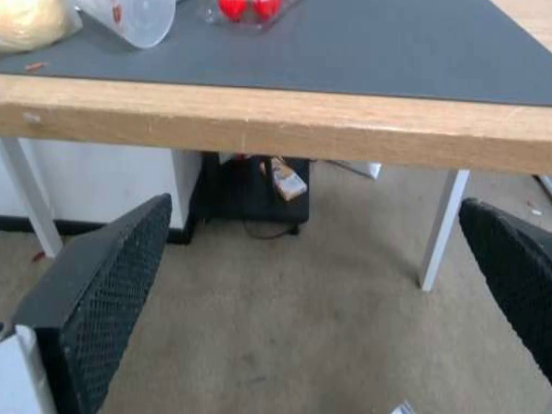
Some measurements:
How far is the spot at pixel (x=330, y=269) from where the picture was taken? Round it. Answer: About 113 cm
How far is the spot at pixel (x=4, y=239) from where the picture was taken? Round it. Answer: About 120 cm
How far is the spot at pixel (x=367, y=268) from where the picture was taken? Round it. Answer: About 113 cm
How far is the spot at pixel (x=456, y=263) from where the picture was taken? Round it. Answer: About 115 cm
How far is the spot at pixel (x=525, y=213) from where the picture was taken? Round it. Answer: About 132 cm
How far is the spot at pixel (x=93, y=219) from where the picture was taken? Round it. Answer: About 118 cm
